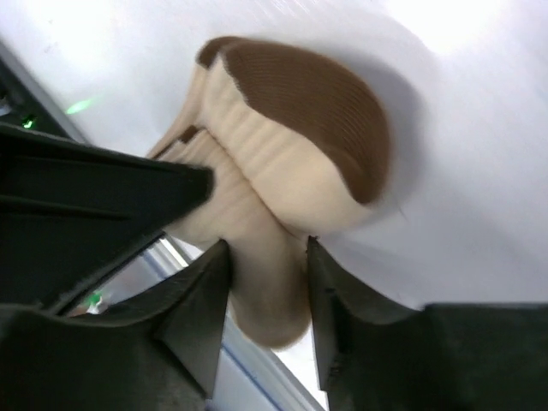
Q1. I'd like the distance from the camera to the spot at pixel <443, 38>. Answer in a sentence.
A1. The range from the camera to the spot at pixel <443, 38> is 8.2 centimetres.

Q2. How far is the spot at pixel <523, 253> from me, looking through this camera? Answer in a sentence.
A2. Relative to the camera, the spot at pixel <523, 253> sits at a depth of 9.7 centimetres.

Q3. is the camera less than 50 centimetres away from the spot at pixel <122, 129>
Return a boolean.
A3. true

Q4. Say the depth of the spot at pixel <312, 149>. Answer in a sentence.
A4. The spot at pixel <312, 149> is at a depth of 10.5 centimetres.

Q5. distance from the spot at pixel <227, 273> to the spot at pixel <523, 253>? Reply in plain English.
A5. Straight-line distance, the spot at pixel <227, 273> to the spot at pixel <523, 253>: 9.7 centimetres.

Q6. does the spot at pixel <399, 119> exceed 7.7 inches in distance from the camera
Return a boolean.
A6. false

